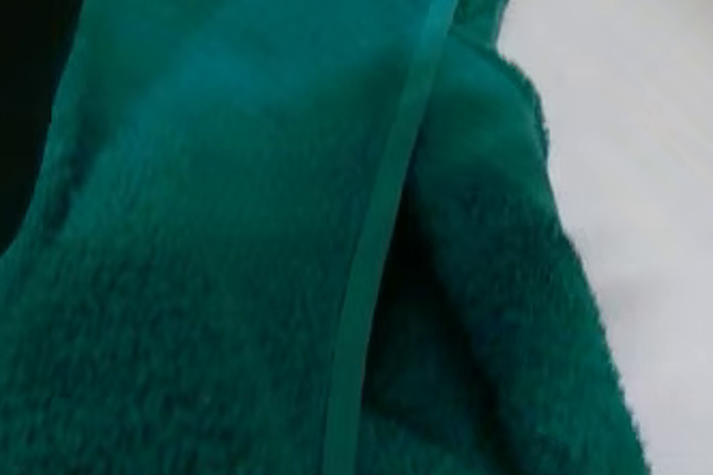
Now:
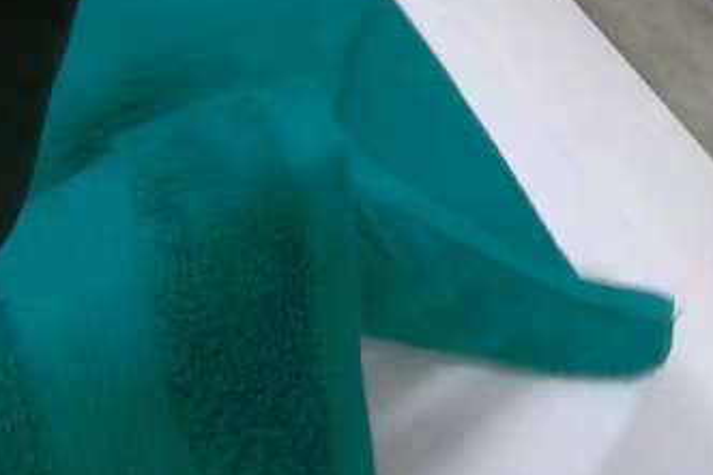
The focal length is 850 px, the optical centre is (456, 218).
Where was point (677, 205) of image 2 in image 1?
out of view
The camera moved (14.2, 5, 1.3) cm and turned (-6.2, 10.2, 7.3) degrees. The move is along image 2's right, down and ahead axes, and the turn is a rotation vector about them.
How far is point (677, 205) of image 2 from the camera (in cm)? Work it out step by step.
In image 1: out of view, so can't triangulate
Depth: about 53.3 cm
